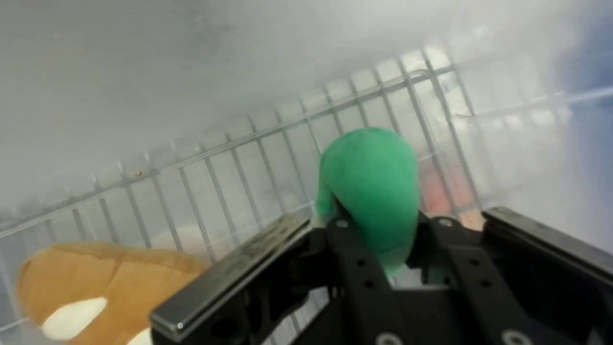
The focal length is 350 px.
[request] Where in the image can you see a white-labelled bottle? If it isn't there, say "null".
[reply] null
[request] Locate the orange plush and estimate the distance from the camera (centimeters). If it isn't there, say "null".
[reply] (110,278), 19.2 cm
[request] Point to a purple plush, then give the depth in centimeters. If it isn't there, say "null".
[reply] null
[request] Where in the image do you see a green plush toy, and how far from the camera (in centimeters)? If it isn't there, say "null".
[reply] (376,177), 14.0 cm
